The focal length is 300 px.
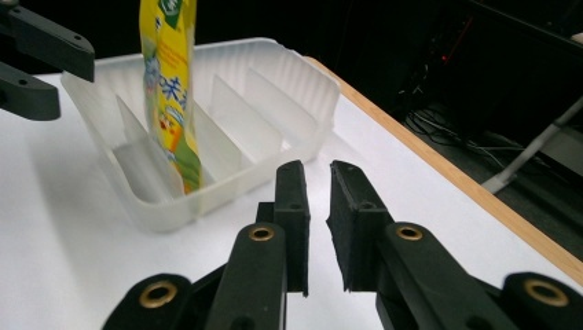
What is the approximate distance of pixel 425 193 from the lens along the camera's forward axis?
0.366 meters

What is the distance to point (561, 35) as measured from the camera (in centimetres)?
85.5

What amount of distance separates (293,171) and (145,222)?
0.627 ft

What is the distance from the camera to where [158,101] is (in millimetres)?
221

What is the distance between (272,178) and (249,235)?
10.21 inches

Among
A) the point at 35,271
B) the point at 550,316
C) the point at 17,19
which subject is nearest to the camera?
the point at 550,316

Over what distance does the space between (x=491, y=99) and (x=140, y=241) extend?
1693mm

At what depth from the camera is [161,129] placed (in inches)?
9.15

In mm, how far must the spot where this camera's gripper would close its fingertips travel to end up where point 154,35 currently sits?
170

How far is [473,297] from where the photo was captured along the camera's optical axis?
5.0 centimetres

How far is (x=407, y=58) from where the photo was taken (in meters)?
1.423

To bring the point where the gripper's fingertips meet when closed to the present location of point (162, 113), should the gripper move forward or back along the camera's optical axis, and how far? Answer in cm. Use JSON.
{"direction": "forward", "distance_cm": 11.0}

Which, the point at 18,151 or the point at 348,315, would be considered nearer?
the point at 348,315

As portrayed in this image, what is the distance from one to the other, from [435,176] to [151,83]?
35.0 centimetres

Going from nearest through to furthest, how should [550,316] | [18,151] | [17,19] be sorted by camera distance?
[550,316], [17,19], [18,151]

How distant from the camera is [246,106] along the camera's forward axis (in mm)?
326

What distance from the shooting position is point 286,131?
0.366 meters

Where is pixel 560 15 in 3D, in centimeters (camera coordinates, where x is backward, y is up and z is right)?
(-118.3, 59.7, 107.4)

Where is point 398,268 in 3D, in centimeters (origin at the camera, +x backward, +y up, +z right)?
(-6.1, -2.1, 2.2)

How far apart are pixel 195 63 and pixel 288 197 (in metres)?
0.293

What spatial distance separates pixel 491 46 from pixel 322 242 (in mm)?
1718

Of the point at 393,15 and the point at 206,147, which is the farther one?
the point at 393,15

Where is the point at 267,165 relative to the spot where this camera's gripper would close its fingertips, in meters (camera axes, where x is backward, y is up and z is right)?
(-0.174, 0.008, -0.031)

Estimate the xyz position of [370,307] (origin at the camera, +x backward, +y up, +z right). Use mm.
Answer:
(-251, -120, 68)

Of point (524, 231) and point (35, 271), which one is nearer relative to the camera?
point (35, 271)

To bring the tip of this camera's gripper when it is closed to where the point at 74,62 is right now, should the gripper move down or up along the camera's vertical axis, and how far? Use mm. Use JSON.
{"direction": "up", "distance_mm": 73}

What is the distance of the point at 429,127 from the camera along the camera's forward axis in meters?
1.759
